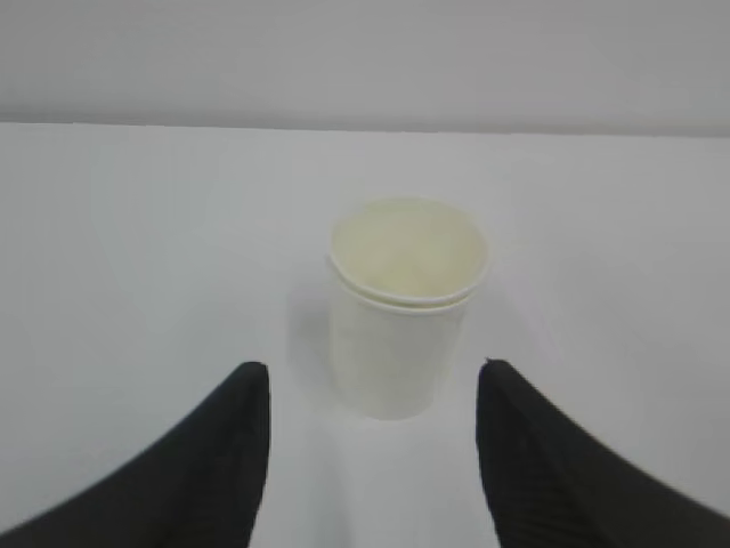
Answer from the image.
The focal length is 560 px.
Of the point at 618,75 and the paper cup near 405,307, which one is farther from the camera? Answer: the point at 618,75
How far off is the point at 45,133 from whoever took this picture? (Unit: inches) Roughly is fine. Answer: 17 inches
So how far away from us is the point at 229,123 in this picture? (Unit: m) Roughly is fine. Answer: 0.49 metres
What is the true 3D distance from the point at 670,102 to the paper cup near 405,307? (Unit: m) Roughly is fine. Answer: 0.45 metres
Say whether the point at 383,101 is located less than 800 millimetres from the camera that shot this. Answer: yes
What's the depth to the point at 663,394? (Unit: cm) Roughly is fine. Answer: 29 centimetres
